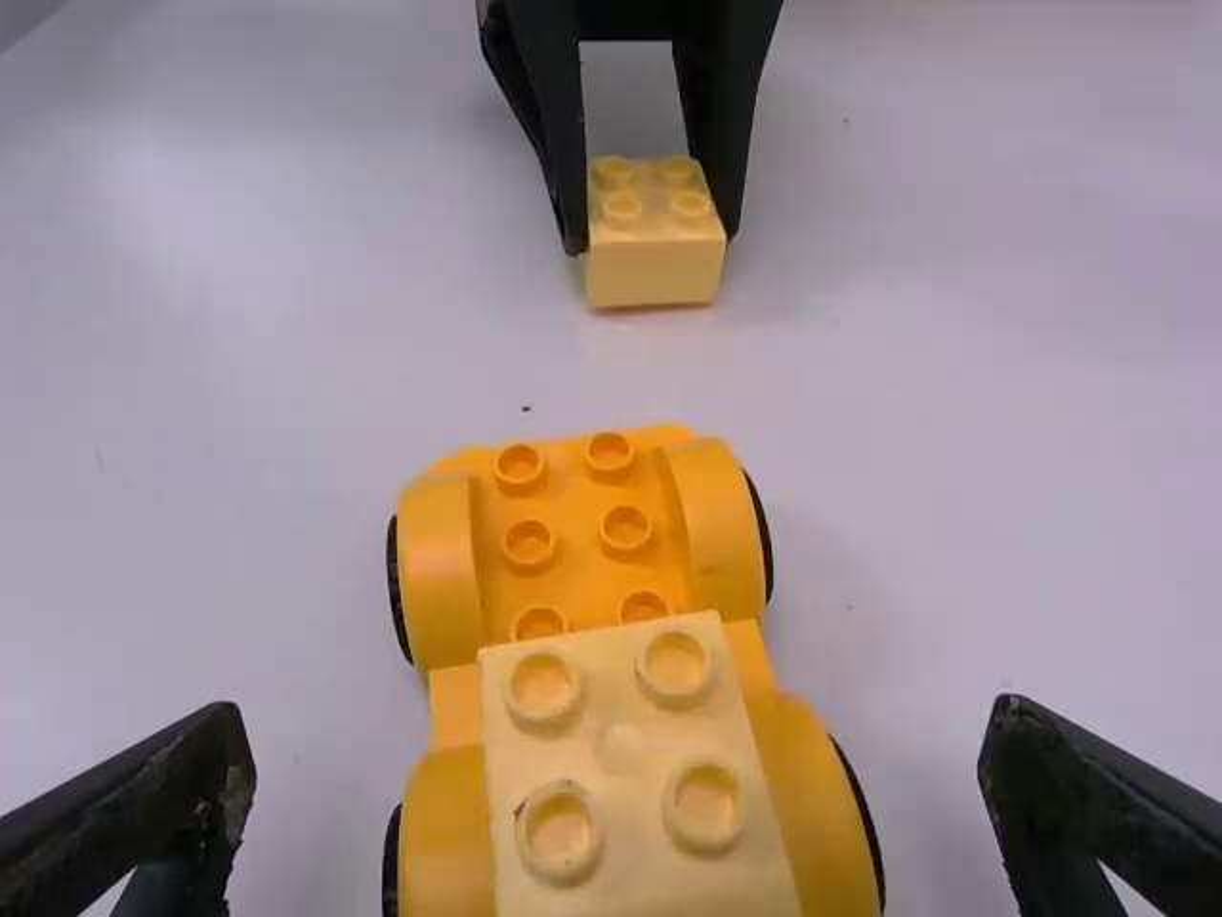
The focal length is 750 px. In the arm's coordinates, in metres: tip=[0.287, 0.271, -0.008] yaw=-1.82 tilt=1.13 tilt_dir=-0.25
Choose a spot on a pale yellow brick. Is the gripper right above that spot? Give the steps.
Pale yellow brick: pixel (642, 765)
Spot straight below the gripper: (618, 741)
Error right in the image: about 0.002 m
Error up in the image: about -0.006 m
Image right, in the arm's axes = (cos(yaw), sin(yaw)) = (cos(-1.82), sin(-1.82)) = (-0.247, -0.969)
Image up, in the arm's axes = (-sin(yaw), cos(yaw)) = (0.969, -0.247)
Move = error right * image right + error up * image up = 0.002 * (-0.247, -0.969) + (-0.006) * (0.969, -0.247) = (-0.006, 0.000) m
Goal = tip + move = (0.287, 0.271) + (-0.006, 0.000) = (0.281, 0.271) m
Length of the move = sqrt((-0.006)^2 + 0.000^2) = 0.006 m
Lined up (within 0.02 m)? 0.006 < 0.02, so yes
